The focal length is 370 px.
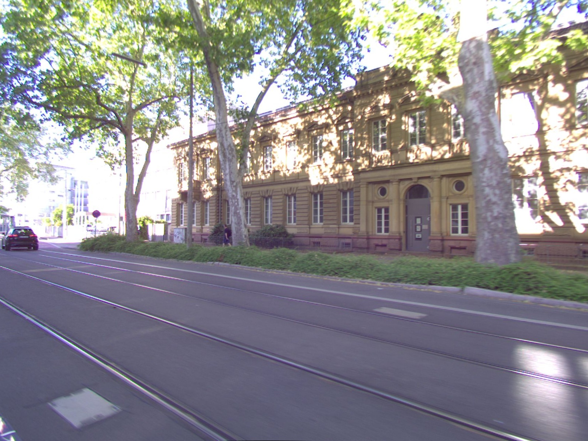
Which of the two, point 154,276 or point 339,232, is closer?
point 154,276

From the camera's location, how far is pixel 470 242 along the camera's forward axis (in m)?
19.7

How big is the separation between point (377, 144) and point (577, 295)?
16.6 meters

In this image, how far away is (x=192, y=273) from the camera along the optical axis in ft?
40.7

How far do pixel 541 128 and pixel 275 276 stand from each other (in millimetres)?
15243

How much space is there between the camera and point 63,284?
8896mm

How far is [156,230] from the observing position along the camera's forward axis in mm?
40909

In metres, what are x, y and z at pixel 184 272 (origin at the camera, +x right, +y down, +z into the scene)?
(-3.84, 1.76, 12.59)

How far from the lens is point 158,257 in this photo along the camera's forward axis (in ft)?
62.6

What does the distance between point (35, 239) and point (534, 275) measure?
27.2m

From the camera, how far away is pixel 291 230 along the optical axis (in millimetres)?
28432

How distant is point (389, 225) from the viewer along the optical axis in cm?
2584

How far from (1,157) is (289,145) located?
60.1 meters

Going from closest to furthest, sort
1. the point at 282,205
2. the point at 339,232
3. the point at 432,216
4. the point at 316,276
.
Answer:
the point at 316,276 → the point at 432,216 → the point at 339,232 → the point at 282,205

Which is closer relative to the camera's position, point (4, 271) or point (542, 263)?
point (542, 263)

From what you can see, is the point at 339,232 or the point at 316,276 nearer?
the point at 316,276

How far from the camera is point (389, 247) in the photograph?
72.6ft

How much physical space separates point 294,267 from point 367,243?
35.8 feet

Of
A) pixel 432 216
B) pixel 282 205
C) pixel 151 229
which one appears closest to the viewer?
pixel 432 216

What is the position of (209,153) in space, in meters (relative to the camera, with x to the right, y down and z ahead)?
(-7.98, -6.16, 34.18)

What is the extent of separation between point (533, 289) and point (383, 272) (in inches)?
147

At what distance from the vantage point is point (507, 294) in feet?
28.5

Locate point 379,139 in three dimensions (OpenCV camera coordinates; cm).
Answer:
(536, -492, 2341)
